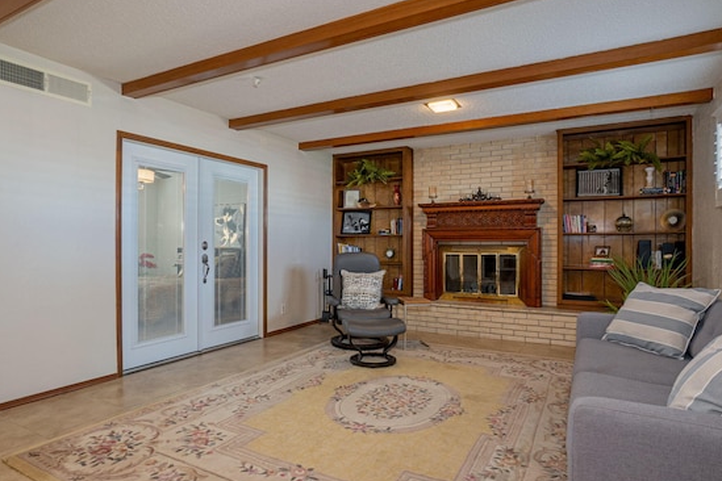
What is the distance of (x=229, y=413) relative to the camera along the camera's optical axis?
109 inches

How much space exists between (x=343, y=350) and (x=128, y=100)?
10.1 ft

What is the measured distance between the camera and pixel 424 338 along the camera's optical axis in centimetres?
508

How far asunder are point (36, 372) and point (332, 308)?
299cm

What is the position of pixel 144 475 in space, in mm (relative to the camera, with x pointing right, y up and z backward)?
(-1047, -1132, -2022)

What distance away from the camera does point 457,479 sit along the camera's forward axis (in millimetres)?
2049

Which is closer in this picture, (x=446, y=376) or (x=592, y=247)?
(x=446, y=376)

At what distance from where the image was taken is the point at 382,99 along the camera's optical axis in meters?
3.80

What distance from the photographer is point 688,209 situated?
455cm

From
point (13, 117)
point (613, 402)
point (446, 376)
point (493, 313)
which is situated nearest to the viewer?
point (613, 402)

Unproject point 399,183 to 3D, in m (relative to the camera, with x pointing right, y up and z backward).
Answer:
(0.54, 0.82, -6.18)

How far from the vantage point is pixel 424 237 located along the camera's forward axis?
5851mm

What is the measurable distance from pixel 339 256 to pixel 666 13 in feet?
11.4

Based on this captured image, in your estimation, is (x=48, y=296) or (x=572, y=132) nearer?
(x=48, y=296)

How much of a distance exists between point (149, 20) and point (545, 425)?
11.3 feet

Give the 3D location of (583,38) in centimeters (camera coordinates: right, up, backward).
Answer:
(143, 131, -284)

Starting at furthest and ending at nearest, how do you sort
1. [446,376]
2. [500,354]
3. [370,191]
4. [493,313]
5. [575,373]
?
[370,191] > [493,313] > [500,354] > [446,376] > [575,373]

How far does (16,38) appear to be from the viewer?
274cm

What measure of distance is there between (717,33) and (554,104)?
1.49 metres

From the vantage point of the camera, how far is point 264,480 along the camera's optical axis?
200 cm

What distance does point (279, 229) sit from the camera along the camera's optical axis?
533 cm

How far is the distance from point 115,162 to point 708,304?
436 cm

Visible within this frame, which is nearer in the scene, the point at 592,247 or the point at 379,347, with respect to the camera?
the point at 379,347
